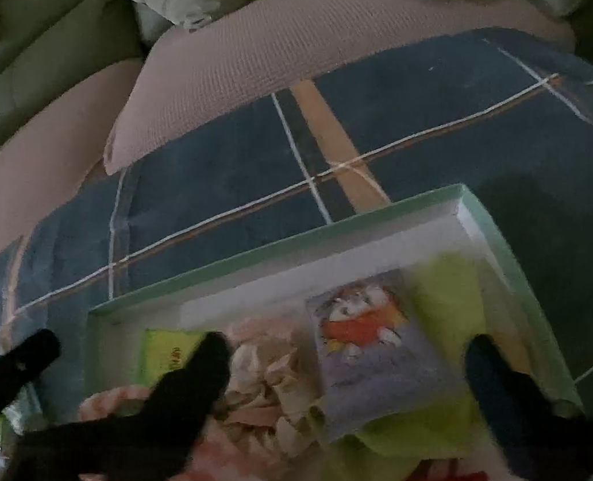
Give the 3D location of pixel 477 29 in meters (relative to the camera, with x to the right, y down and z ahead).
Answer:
(0.224, -0.277, 0.354)

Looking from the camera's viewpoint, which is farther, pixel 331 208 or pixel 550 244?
pixel 331 208

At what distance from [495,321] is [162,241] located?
26.3cm

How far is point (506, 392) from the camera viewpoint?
0.224 feet

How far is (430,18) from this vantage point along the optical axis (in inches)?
15.34

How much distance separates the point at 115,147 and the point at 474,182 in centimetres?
49.3

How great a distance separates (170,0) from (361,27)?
0.445 meters

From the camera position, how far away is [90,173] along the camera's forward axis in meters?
0.483

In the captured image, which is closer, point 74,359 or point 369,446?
point 369,446

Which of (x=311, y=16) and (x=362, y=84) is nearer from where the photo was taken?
(x=362, y=84)

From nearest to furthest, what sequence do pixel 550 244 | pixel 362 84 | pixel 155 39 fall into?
pixel 550 244
pixel 362 84
pixel 155 39

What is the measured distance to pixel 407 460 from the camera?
0.450 ft

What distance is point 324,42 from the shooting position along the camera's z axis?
0.415m

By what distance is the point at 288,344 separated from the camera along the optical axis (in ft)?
0.624

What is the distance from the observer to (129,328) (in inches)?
10.05

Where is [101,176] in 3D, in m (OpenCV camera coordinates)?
(-0.302, -0.096, 0.477)

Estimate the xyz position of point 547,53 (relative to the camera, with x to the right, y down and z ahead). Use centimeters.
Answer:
(25.5, -19.9, 26.1)

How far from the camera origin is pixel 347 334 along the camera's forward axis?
17.7 centimetres

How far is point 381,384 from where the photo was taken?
0.150 metres

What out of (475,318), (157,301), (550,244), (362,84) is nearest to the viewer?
(475,318)

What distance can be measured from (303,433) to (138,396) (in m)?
0.091

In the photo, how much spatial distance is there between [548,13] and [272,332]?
624 mm

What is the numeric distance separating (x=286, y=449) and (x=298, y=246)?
12.2cm
